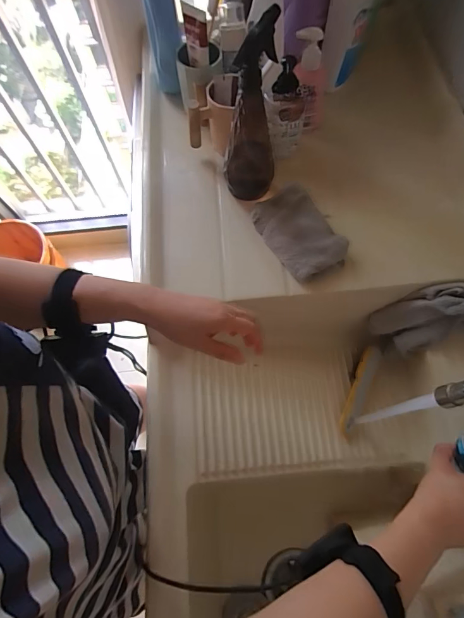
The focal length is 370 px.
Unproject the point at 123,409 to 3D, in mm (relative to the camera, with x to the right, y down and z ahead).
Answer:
(-163, 153, 566)

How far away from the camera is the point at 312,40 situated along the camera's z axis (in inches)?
22.38

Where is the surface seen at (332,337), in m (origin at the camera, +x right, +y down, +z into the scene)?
(0.175, 0.048, 0.628)

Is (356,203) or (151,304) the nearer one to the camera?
(151,304)

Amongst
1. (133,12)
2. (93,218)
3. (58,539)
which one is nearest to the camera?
(58,539)

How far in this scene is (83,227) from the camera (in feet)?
5.052

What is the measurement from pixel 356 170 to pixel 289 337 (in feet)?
1.024

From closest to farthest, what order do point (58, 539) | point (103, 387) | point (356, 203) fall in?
point (58, 539)
point (103, 387)
point (356, 203)

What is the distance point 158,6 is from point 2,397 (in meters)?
0.674

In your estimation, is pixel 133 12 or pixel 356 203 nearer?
pixel 356 203

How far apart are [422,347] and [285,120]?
1.405ft

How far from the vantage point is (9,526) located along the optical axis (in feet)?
0.873

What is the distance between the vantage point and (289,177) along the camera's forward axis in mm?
632

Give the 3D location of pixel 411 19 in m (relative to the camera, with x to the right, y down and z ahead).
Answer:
(0.409, -0.661, 0.816)

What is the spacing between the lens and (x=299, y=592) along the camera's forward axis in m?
0.324

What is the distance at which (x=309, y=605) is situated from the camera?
0.309 metres

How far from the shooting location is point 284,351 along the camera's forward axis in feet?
2.079

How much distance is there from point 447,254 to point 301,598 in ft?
1.671

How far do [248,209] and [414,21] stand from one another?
0.658 metres

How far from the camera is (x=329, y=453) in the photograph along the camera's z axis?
0.576m

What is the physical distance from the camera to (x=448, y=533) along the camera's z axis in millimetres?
366

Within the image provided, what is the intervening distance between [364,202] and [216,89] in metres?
0.312

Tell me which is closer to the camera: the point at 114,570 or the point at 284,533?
the point at 114,570
